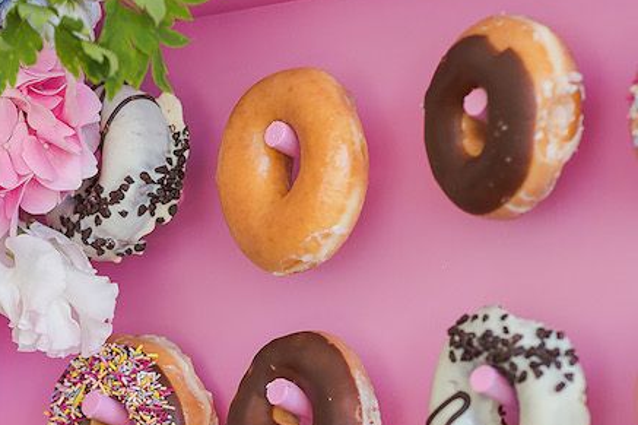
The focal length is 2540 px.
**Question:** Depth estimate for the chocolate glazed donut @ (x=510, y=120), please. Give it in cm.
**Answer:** 107.4 centimetres

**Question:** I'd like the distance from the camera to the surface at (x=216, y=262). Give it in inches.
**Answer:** 47.6 inches

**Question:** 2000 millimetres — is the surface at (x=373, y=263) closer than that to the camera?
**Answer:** yes

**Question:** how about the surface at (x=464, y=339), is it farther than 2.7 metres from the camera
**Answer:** no

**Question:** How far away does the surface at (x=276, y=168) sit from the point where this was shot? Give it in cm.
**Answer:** 116.2 centimetres

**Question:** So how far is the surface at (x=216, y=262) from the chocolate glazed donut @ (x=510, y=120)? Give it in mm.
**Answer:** 190 millimetres

